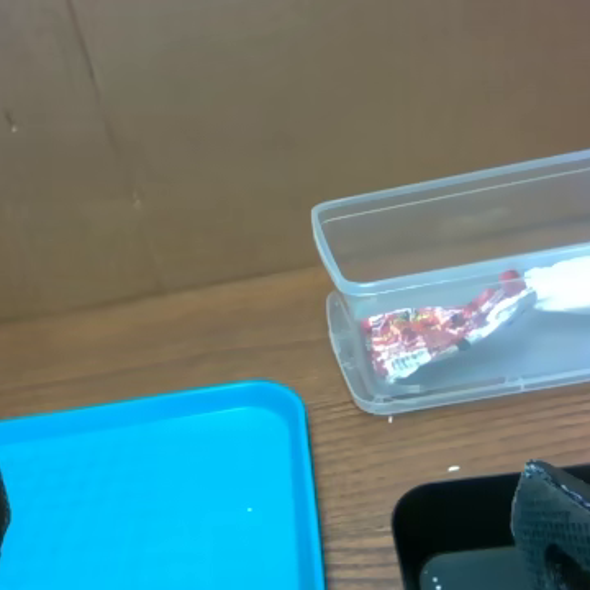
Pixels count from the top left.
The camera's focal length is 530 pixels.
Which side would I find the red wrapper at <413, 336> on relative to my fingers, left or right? Right.
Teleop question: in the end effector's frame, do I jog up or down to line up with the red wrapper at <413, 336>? Down.
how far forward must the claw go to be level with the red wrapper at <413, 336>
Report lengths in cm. Approximately 23.6 cm.
